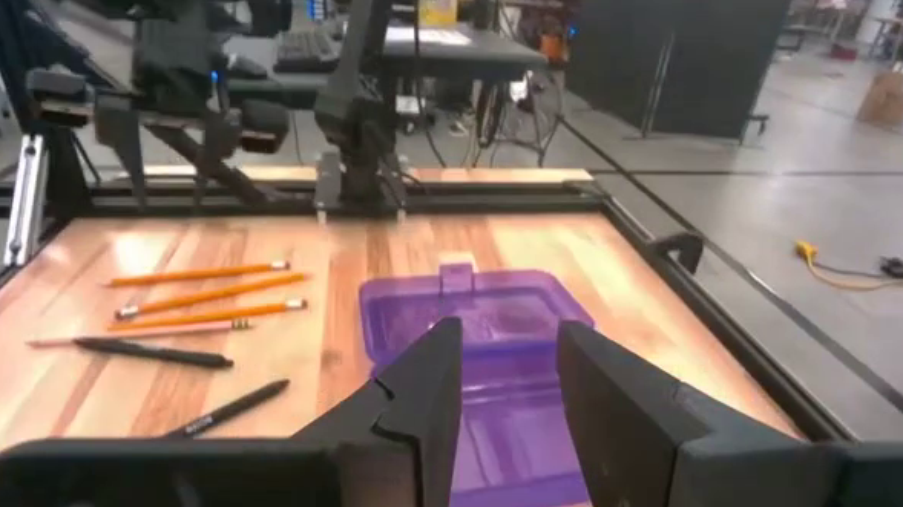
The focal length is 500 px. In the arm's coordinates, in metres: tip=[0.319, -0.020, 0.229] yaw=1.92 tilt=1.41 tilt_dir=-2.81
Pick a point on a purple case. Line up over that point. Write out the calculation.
Purple case: at (515, 472)
Where the gripper would land: below the picture
Gap right in the picture ~ 0.054 m
Gap up in the picture ~ 0.151 m
Picture right, in the arm's axes = (cos(yaw), sin(yaw)) = (cos(1.92), sin(1.92)) = (-0.342, 0.940)
Picture up, in the arm's axes = (-sin(yaw), cos(yaw)) = (-0.940, -0.342)
Move = gap right * picture right + gap up * picture up = 0.054 * (-0.342, 0.940) + 0.151 * (-0.940, -0.342) = (-0.160, -0.001) m
Target = tip + move = (0.319, -0.020) + (-0.160, -0.001) = (0.159, -0.021) m
Length of the move = sqrt((-0.160)**2 + (-0.001)**2) = 0.160 m
Lined up before moving (within 0.02 m)? 0.160 >= 0.02, so no
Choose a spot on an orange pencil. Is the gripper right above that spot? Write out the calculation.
Orange pencil: at (295, 304)
Where the gripper would land: below the picture
Gap right in the picture ~ -0.159 m
Gap up in the picture ~ 0.329 m
Picture right, in the arm's axes = (cos(yaw), sin(yaw)) = (cos(1.92), sin(1.92)) = (-0.342, 0.940)
Picture up, in the arm's axes = (-sin(yaw), cos(yaw)) = (-0.940, -0.342)
Move = gap right * picture right + gap up * picture up = -0.159 * (-0.342, 0.940) + 0.329 * (-0.940, -0.342) = (-0.255, -0.262) m
Target = tip + move = (0.319, -0.020) + (-0.255, -0.262) = (0.064, -0.282) m
Length of the move = sqrt((-0.255)**2 + (-0.262)**2) = 0.366 m
Lined up (within 0.02 m)? 0.366 >= 0.02, so no
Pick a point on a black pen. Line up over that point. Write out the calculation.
Black pen: at (250, 400)
Where the gripper would land: below the picture
Gap right in the picture ~ -0.155 m
Gap up in the picture ~ 0.198 m
Picture right, in the arm's axes = (cos(yaw), sin(yaw)) = (cos(1.92), sin(1.92)) = (-0.342, 0.940)
Picture up, in the arm's axes = (-sin(yaw), cos(yaw)) = (-0.940, -0.342)
Move = gap right * picture right + gap up * picture up = -0.155 * (-0.342, 0.940) + 0.198 * (-0.940, -0.342) = (-0.133, -0.213) m
Target = tip + move = (0.319, -0.020) + (-0.133, -0.213) = (0.186, -0.233) m
Length of the move = sqrt((-0.133)**2 + (-0.213)**2) = 0.251 m
Lined up before moving (within 0.02 m)? 0.251 >= 0.02, so no
